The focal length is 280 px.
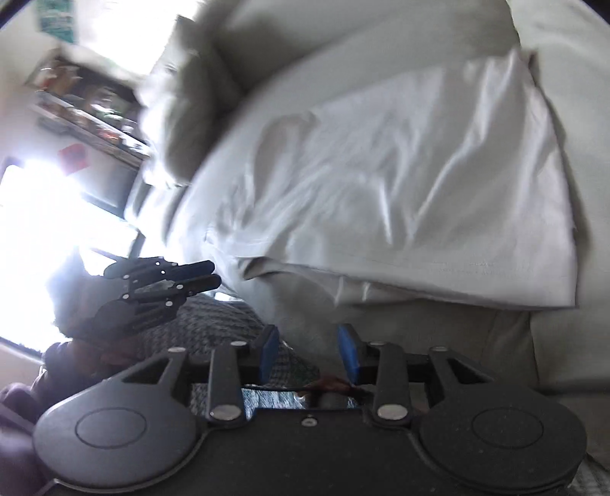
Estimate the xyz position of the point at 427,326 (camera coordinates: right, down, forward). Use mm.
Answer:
(81, 43, 181)

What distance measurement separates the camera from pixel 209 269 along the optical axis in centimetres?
33.4

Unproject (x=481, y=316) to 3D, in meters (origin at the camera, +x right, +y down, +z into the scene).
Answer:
(0.110, 0.033, 0.157)

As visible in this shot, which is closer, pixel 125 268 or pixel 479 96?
pixel 479 96

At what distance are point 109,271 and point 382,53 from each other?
0.526m

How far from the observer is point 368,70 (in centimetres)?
36.7

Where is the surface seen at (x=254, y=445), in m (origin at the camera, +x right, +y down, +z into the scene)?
(-0.011, 0.036, 0.047)

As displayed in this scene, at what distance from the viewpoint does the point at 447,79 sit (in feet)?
0.795

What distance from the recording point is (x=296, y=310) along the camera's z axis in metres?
0.265

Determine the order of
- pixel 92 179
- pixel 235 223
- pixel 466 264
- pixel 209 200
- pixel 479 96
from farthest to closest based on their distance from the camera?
pixel 92 179 → pixel 209 200 → pixel 235 223 → pixel 479 96 → pixel 466 264

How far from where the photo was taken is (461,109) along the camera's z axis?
213 millimetres

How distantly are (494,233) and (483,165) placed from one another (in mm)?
63

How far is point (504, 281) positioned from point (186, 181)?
0.926 meters

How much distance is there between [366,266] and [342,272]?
0.021 m

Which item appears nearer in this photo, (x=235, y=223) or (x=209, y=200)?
(x=235, y=223)

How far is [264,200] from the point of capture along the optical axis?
37.0 centimetres

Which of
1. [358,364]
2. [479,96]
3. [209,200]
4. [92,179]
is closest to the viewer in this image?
[358,364]

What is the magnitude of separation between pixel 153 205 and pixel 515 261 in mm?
1336

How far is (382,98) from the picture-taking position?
1.004 feet

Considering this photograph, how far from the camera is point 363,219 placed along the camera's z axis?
9.43 inches

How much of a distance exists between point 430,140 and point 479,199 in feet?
0.283

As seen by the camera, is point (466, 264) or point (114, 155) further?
point (114, 155)

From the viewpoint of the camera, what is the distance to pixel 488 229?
0.161 metres
